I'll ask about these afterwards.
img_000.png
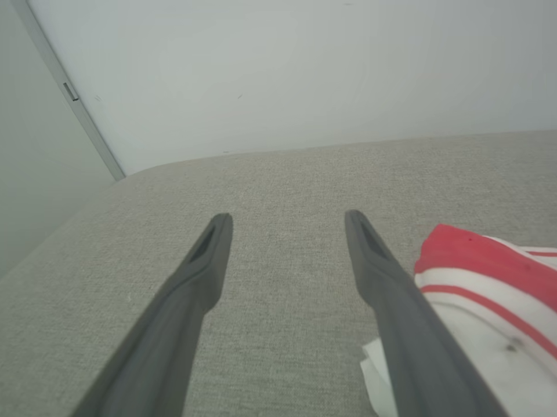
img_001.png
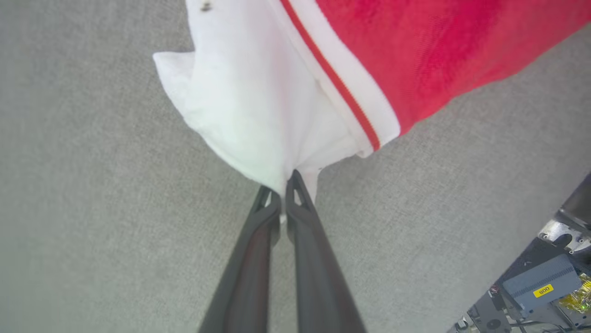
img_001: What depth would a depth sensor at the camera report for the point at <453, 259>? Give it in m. 0.159 m.
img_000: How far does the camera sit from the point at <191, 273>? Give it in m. 0.081 m.
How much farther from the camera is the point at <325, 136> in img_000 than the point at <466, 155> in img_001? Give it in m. 0.408 m.
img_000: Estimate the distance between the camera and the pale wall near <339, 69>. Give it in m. 0.469 m.
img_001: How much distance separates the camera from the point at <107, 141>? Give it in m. 0.158 m.
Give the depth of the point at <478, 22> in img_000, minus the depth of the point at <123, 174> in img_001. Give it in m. 0.223 m.
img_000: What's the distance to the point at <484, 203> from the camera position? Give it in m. 0.216 m.
